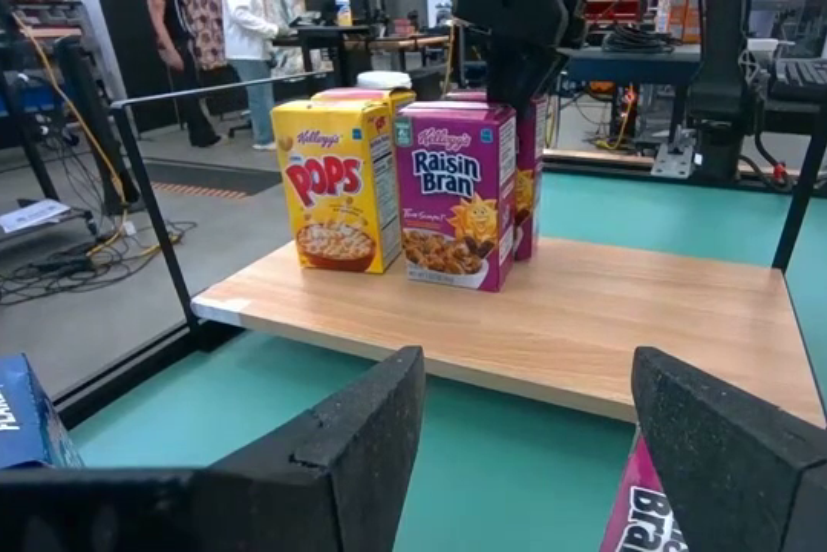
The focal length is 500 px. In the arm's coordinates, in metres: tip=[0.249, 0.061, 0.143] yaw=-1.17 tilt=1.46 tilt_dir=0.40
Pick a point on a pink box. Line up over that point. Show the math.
Pink box: pixel (651, 514)
Where the gripper would land: below the image
Gap right in the image ≈ 0.026 m
Gap up in the image ≈ -0.016 m, ignoring height (the point only appears above the landing spot because of the viewpoint)
Image right, in the arm's axes = (cos(yaw), sin(yaw)) = (cos(-1.17), sin(-1.17)) = (0.390, -0.921)
Image up, in the arm's axes = (-sin(yaw), cos(yaw)) = (0.921, 0.390)
Move = gap right × image right + gap up × image up = 0.026 × (0.390, -0.921) + (-0.016) × (0.921, 0.390) = (-0.005, -0.030) m
Goal = tip + move = (0.249, 0.061) + (-0.005, -0.030) = (0.244, 0.031) m
Distance to move = √((-0.005)² + (-0.030)²) = 0.030 m
Lined up already (within 0.02 m)? 0.030 ≥ 0.02, so no
